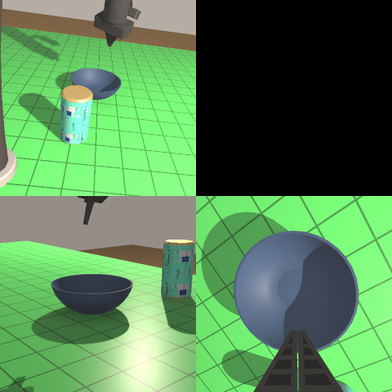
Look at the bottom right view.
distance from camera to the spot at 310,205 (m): 0.218
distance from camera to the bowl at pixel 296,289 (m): 0.247
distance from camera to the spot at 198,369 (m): 0.328
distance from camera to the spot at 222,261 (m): 0.260
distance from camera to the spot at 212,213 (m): 0.243
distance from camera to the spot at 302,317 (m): 0.253
